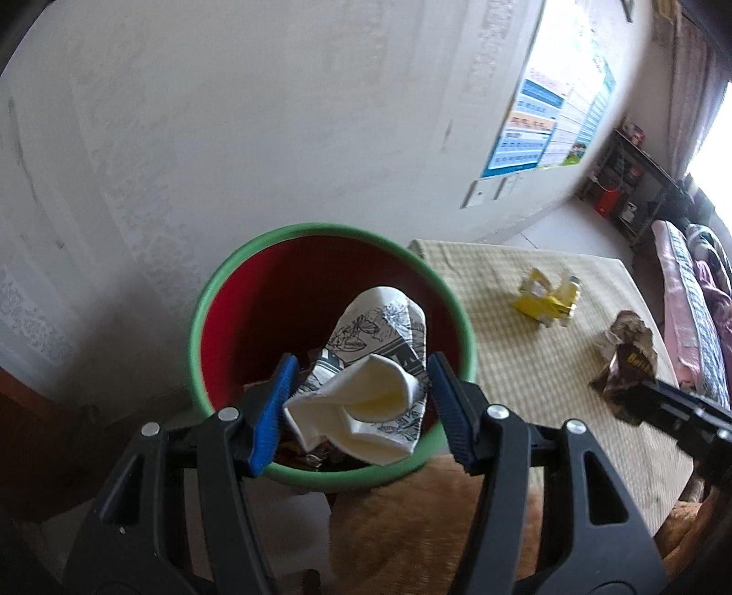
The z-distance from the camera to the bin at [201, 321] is 8.5 in.
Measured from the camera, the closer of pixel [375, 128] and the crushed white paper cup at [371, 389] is the crushed white paper cup at [371, 389].
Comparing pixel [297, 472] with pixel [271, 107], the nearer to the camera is pixel [297, 472].
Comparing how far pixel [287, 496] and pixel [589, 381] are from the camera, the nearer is pixel [589, 381].
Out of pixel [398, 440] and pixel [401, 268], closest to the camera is pixel [398, 440].
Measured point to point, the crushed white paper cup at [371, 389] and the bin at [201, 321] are 7.3 in apart.
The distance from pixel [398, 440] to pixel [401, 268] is 8.1 in.
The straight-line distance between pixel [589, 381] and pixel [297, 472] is 13.4 in.
